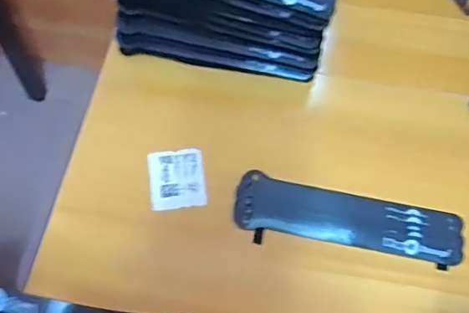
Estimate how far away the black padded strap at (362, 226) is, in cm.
47.2
